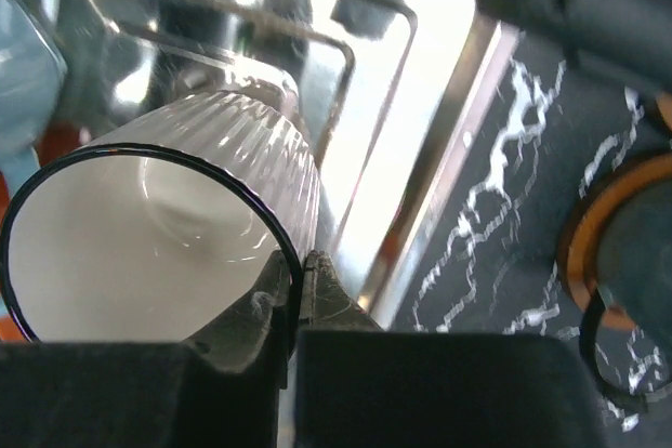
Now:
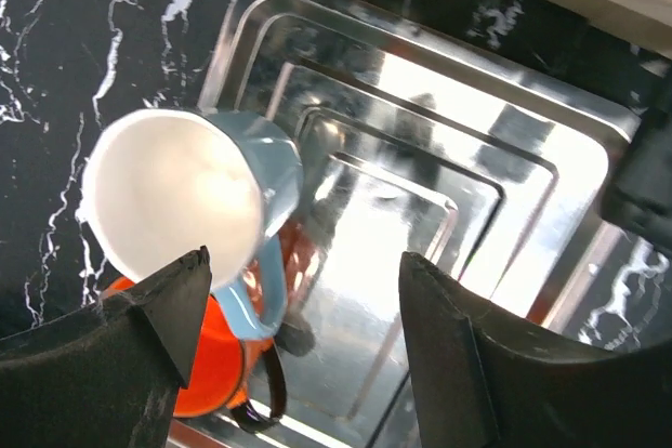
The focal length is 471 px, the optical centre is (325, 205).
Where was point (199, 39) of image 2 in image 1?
out of view
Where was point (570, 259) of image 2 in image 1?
[441, 132]
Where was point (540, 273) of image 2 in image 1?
[408, 155]
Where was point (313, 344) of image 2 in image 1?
hidden
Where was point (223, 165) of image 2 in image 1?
out of view
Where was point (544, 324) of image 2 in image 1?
[419, 215]
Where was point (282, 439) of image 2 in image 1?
hidden
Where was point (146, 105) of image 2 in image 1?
out of view
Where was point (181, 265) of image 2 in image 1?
on the gripper
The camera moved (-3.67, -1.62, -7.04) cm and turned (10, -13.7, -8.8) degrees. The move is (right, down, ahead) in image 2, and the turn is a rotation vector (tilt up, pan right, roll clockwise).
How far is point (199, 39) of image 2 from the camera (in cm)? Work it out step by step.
Same point in image 1: out of view, so can't triangulate
Estimated depth ≈ 29.5 cm
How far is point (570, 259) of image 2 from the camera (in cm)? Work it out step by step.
Same point in image 1: (441, 132)
Lens distortion: small
Without the rotation = (441, 132) rotated by (-10, 13.7, 8.8) degrees = (573, 241)
Shift in y = 241 − 259 = -18 px
Pixels from centre = 241 − 205 = 36 px
Depth = (focal length × move down − pixels from centre × move ahead) ÷ shift = (471 × (-1.62) − 36 × (-7.04)) ÷ (-18) = (-763.02 − (-253.44)) ÷ (-18) = -509.58 ÷ (-18) = 28.3 cm
